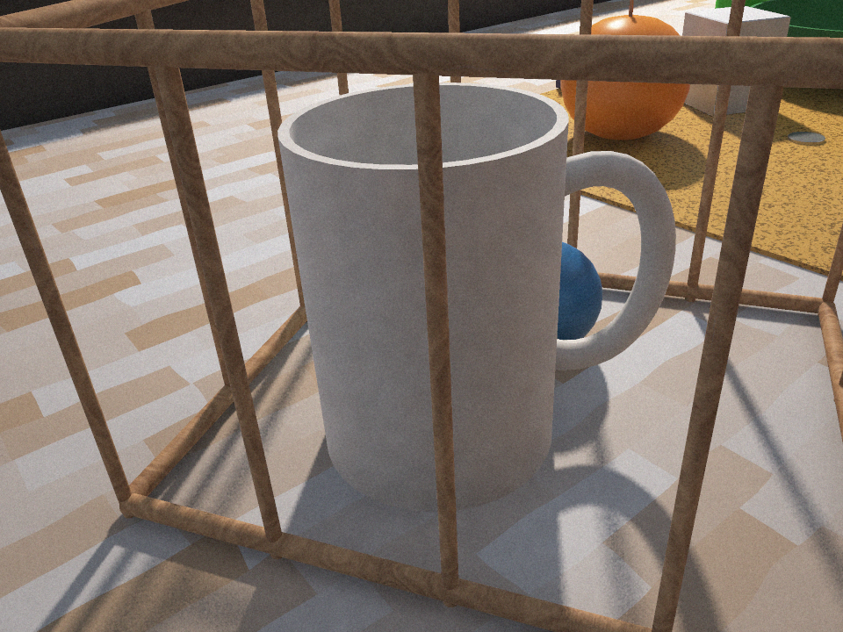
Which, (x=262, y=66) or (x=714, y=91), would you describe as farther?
(x=714, y=91)

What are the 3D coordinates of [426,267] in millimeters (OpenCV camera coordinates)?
(1, -9, 136)

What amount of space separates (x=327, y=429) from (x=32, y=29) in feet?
0.44

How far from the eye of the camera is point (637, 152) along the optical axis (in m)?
0.46

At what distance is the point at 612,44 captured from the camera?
10.5cm

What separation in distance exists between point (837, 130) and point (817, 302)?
9.86 inches

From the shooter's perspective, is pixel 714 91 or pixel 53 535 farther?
pixel 714 91

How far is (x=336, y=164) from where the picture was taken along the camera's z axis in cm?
16.5

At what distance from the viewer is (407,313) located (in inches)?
7.06

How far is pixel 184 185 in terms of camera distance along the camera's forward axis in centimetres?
14.5

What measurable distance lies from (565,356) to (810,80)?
14.1 centimetres

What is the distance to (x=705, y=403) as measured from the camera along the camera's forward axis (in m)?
0.13

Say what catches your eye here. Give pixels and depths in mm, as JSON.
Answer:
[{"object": "coin", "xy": [806, 138], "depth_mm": 462}]

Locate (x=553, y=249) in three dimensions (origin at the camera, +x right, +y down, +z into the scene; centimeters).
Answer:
(3.5, -1.8, 19.1)

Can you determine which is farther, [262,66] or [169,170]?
[169,170]

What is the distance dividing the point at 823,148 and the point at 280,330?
36.3 cm

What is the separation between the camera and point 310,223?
181 mm

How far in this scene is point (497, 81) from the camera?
2.122 ft
